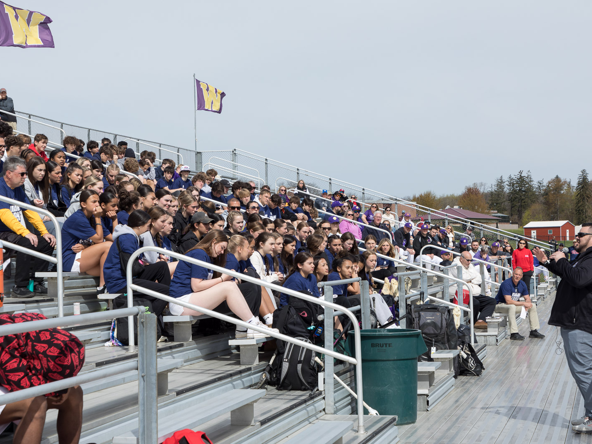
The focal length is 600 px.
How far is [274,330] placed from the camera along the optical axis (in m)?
5.68

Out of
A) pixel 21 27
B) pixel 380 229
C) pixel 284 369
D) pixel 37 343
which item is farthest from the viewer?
pixel 21 27

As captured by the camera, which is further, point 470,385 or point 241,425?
point 470,385

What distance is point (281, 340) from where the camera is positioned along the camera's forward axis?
232 inches

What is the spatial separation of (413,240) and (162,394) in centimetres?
1380

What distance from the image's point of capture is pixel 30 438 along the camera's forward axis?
9.79 ft

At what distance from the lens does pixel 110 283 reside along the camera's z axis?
614cm

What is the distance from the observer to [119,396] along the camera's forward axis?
14.8 feet

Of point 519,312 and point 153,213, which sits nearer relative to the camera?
point 153,213

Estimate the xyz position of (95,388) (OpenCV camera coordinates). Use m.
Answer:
(-1.30, 1.07, 3.90)

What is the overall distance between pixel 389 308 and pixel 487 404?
1684 millimetres

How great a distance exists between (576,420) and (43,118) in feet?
61.2

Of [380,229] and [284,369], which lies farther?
[380,229]

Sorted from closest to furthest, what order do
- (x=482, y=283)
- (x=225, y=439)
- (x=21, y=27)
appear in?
(x=225, y=439), (x=482, y=283), (x=21, y=27)

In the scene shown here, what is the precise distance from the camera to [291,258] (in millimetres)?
9221

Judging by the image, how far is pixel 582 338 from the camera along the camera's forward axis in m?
5.85

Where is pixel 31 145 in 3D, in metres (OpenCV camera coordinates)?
(-5.10, -1.48, 11.67)

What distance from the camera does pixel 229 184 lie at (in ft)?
68.2

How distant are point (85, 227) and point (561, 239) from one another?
6957 cm

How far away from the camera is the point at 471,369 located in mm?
8771

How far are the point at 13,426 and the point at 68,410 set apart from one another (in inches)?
12.2

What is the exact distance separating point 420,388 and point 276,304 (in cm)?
198

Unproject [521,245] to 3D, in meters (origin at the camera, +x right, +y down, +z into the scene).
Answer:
(6.03, 0.64, 16.03)
